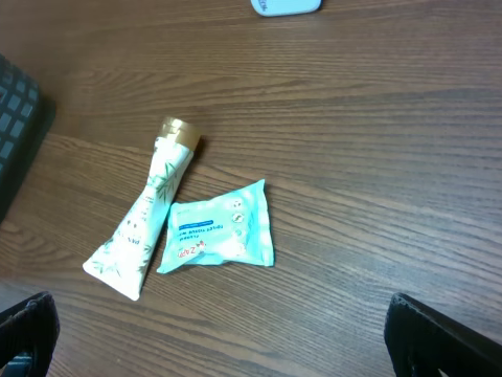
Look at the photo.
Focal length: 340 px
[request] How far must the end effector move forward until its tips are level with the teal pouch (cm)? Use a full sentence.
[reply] The teal pouch lies ahead of the gripper tips, along the gripper axis, by 22.0 cm.
